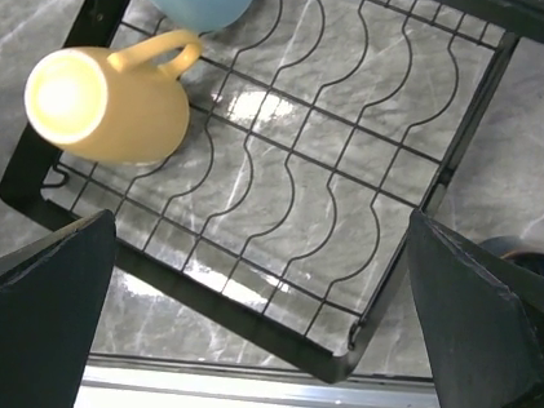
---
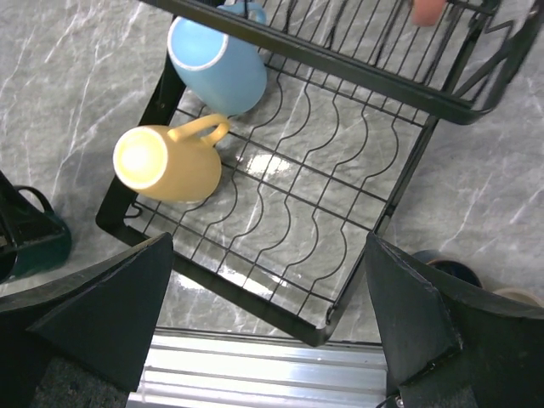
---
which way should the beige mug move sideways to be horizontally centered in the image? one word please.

right

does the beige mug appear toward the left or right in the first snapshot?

left

